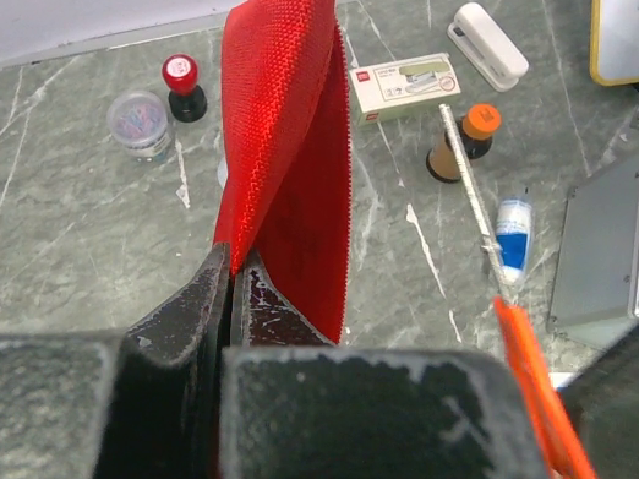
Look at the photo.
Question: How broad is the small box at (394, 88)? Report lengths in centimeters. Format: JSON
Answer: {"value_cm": 5.9}

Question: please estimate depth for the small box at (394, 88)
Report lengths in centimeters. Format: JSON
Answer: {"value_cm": 50.9}

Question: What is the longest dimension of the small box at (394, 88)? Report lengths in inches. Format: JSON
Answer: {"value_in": 4.3}

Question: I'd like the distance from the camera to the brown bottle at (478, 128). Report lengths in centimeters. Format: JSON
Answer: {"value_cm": 42.3}

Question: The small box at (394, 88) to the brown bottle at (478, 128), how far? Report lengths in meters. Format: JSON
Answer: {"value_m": 0.114}

